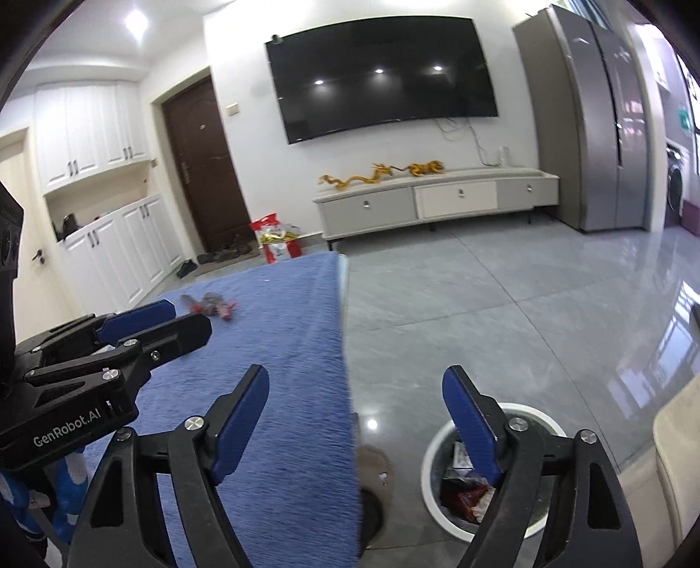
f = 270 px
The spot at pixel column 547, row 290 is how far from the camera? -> It's 99.2 cm away.
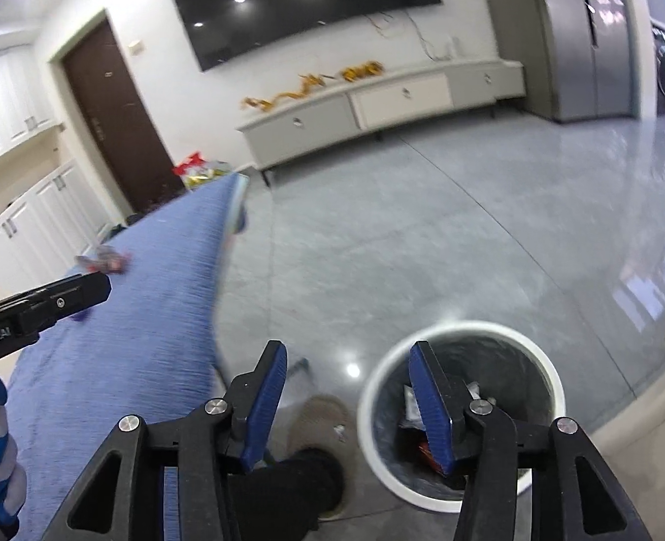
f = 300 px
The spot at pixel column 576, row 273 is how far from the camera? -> It's 62.1 cm away.
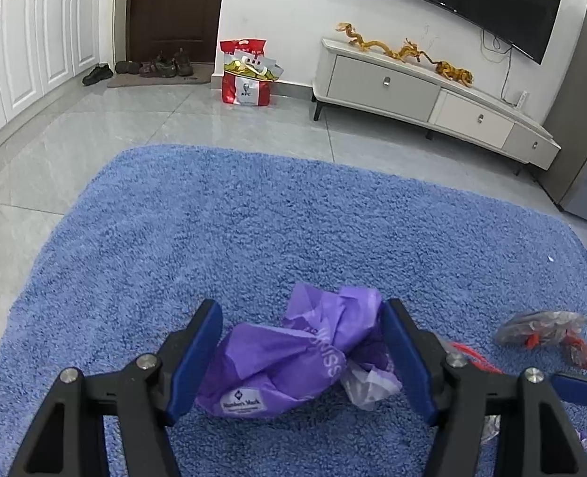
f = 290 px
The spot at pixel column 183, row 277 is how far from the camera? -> It's 14.8 cm away.
